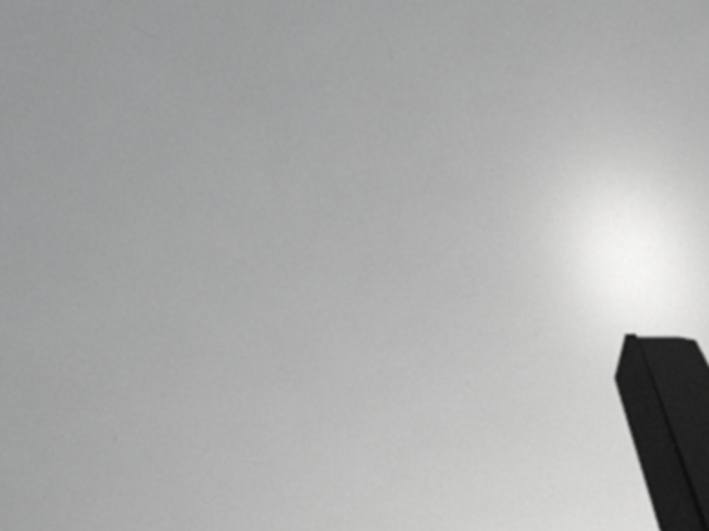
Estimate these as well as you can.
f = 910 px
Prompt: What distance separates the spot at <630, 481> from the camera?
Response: 62.2 cm

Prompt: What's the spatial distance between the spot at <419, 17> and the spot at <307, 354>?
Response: 22.2 cm

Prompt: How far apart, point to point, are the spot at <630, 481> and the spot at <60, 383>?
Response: 37.4 cm

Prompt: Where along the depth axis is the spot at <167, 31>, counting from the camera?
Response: 40.4 cm

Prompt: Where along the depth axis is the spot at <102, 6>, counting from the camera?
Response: 39.5 cm

